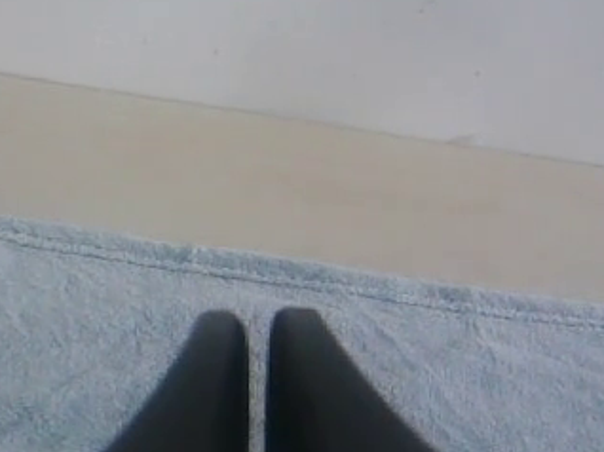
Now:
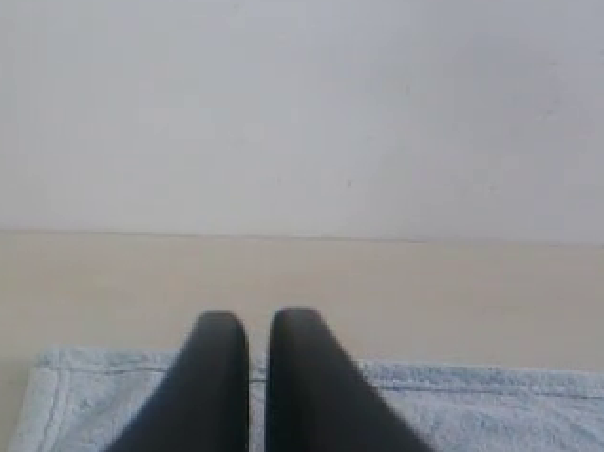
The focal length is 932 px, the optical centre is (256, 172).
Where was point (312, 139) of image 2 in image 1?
[182, 3]
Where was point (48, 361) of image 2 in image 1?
out of view
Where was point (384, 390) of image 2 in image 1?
[212, 278]
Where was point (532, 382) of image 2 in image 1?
[350, 282]
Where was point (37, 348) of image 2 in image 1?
out of view
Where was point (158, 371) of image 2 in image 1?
out of view
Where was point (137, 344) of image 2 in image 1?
out of view
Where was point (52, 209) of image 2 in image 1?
out of view
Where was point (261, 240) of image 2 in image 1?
[116, 96]
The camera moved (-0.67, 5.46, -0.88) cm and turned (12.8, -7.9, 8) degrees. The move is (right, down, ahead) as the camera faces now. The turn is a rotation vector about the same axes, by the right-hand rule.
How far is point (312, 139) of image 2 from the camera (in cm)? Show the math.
Match in image 1: (182, 3)
Lens distortion: small
Corrected for the turn = (182, 3) rotated by (-12.8, 7.9, -8) degrees = (303, 216)
Shift in y = 216 − 139 = 77 px
Pixels from centre = 216 − 172 = 44 px
Depth = (focal length × move down − pixels from centre × move ahead) ÷ shift = (932 × 5.46 − 44 × (-0.88)) ÷ 77 = (5088.72 − (-38.72)) ÷ 77 = 5127.44 ÷ 77 = 66.6 cm
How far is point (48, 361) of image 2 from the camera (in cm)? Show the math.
Match in image 1: out of view, so can't triangulate
Depth by eye ≈ 51.8 cm
